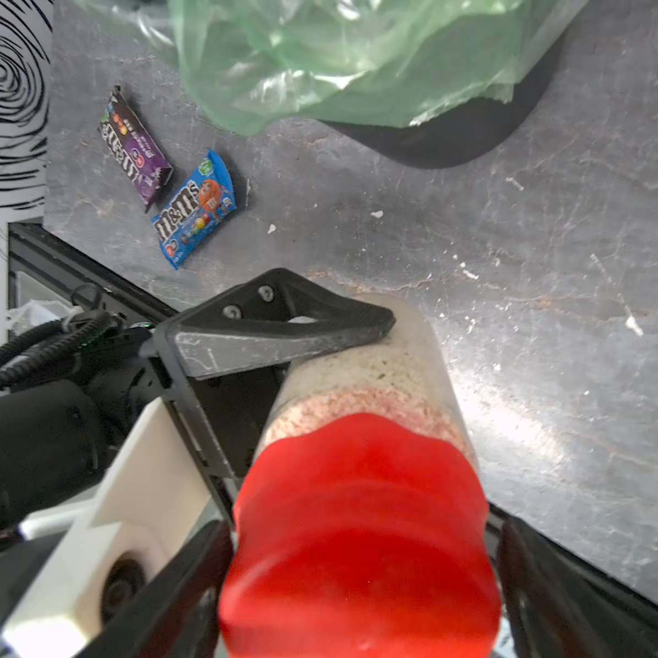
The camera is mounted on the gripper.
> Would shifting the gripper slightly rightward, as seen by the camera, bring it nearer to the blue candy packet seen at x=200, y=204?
no
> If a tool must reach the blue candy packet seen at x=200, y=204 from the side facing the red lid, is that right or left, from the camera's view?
right
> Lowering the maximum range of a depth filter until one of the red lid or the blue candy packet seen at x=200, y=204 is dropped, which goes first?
the blue candy packet
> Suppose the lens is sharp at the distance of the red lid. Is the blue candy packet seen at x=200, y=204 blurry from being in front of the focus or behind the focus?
behind the focus
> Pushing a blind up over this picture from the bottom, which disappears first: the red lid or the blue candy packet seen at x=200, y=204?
the red lid
